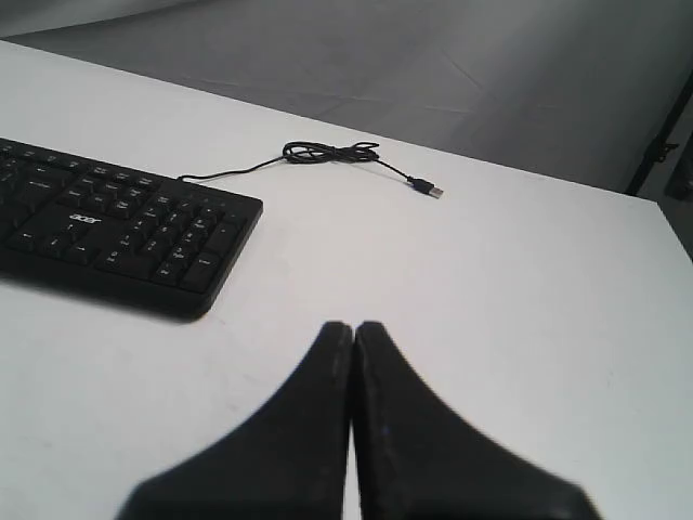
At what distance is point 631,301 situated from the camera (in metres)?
0.47

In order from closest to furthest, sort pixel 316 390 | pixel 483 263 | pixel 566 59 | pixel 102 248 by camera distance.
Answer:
pixel 316 390 → pixel 102 248 → pixel 483 263 → pixel 566 59

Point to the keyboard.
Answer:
(118, 222)

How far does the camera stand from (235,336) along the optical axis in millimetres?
351

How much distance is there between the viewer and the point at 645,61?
0.97 metres

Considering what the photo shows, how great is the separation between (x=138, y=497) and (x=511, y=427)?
1.041 ft

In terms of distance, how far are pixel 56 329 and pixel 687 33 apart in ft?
3.51

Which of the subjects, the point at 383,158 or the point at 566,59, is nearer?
the point at 383,158

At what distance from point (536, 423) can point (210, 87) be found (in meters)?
1.01

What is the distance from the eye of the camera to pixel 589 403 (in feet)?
1.18

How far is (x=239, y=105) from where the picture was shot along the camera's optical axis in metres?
0.69

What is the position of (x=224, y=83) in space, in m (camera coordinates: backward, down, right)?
(-1.139, -0.329, -0.258)

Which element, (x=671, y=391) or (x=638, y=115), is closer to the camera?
(x=671, y=391)

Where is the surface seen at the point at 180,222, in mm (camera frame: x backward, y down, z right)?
(-407, -12, -126)

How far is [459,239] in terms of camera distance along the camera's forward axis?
0.51 m

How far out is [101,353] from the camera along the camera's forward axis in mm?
319

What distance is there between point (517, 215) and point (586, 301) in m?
0.14

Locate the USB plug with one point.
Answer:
(430,190)

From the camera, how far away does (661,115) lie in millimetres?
1025
